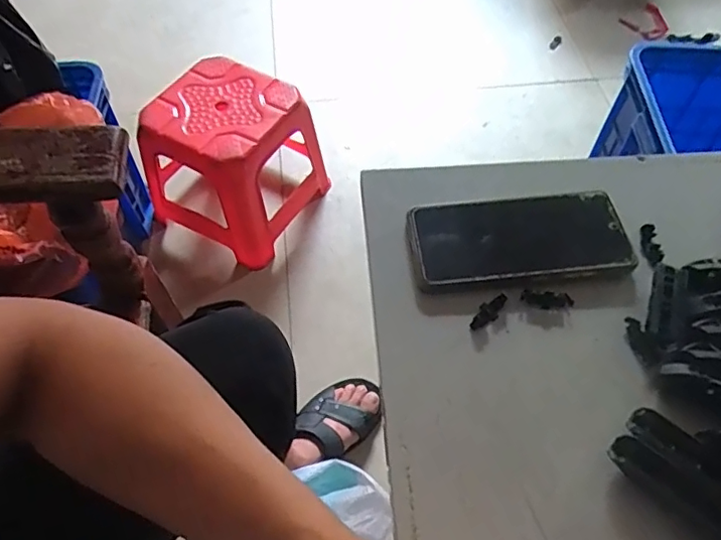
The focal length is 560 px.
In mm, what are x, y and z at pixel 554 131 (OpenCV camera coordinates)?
(450, -321, 1306)

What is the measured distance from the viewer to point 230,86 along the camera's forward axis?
977 millimetres

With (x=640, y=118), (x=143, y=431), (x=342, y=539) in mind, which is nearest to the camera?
(x=342, y=539)

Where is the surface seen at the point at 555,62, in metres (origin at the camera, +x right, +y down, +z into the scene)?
(0.476, -0.505, 1.374)

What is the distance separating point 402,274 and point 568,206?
14.6 cm

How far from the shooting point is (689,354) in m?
0.37

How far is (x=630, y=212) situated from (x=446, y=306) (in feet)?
0.57

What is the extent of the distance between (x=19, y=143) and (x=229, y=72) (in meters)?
0.51

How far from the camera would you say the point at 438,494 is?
0.34 meters

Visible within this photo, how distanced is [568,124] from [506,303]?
41.40 inches

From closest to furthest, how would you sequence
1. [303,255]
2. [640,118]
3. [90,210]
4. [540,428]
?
[540,428] → [90,210] → [640,118] → [303,255]

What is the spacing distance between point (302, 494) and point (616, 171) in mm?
370

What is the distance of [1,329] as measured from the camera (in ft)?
1.08

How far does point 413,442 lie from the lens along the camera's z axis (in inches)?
14.13

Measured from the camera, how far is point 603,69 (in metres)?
1.54

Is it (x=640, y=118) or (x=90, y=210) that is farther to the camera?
(x=640, y=118)

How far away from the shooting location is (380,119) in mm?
1268

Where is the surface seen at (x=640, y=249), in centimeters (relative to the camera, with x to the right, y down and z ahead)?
(21.4, -1.6, 43.0)

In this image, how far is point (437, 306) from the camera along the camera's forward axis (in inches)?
16.02

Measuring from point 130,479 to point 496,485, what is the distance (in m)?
0.22

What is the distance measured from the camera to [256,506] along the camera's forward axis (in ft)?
0.93

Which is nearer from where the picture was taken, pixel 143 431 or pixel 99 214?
pixel 143 431
